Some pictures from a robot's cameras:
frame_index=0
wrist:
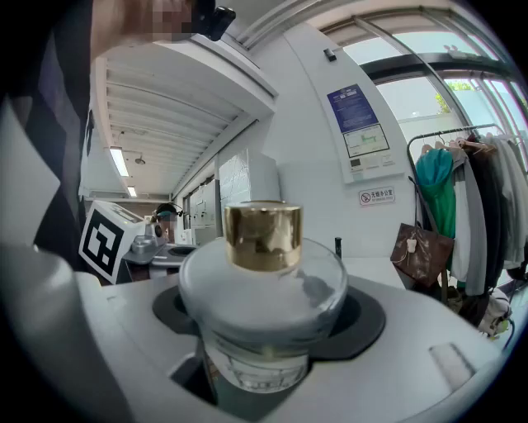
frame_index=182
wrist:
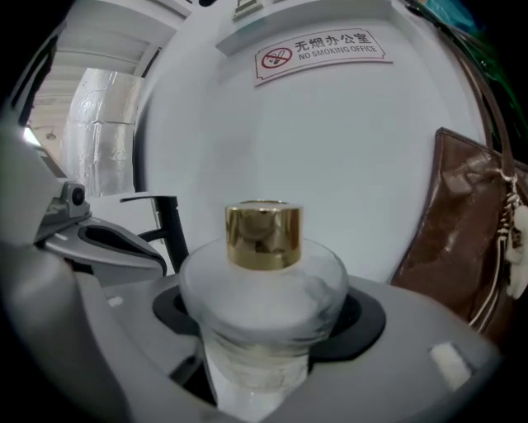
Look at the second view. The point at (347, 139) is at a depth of 0.14 metres.
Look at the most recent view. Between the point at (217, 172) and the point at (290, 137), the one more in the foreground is the point at (290, 137).
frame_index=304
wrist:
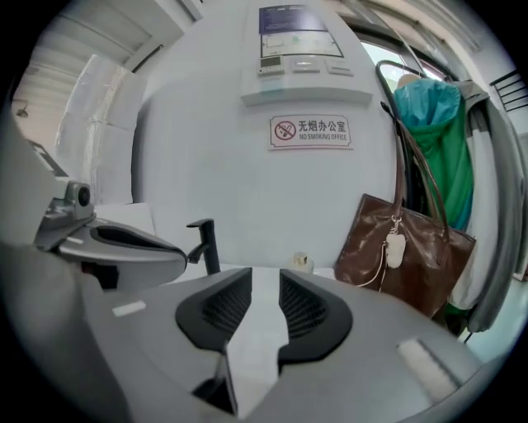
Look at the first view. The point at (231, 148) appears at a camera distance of 1.85 metres.
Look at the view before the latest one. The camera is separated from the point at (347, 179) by 0.15 metres.
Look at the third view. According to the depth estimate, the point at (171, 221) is 0.45 metres from the camera.
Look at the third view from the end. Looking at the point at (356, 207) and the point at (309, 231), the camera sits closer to the point at (356, 207).
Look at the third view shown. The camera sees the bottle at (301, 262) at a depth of 0.27 metres.
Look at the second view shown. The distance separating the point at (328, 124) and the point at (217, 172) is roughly 0.22 metres.
